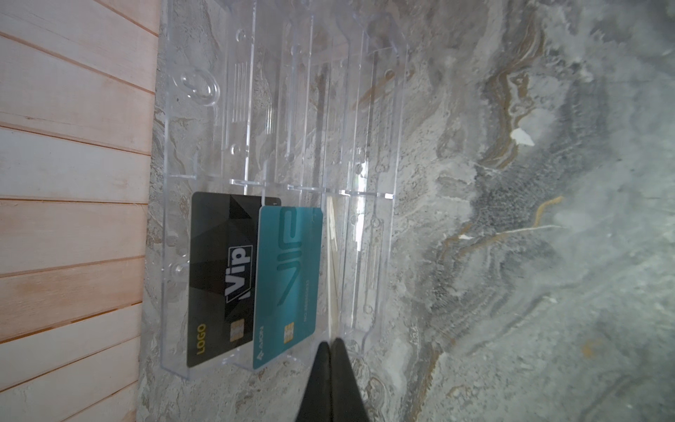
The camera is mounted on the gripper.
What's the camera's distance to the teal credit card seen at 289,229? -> 142 mm
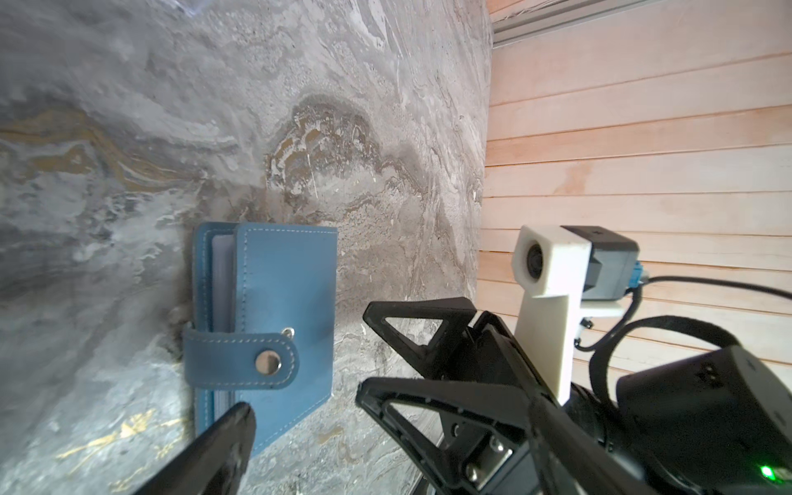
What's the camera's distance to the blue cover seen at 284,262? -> 136 mm
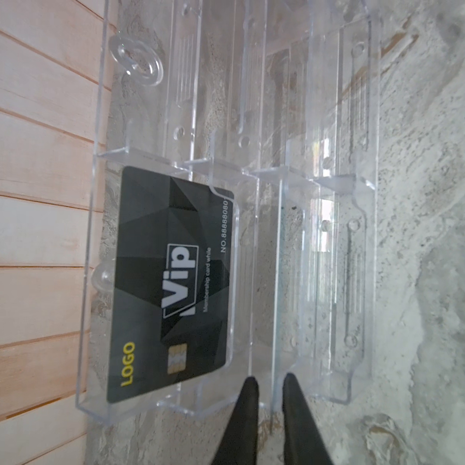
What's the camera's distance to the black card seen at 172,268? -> 115 mm
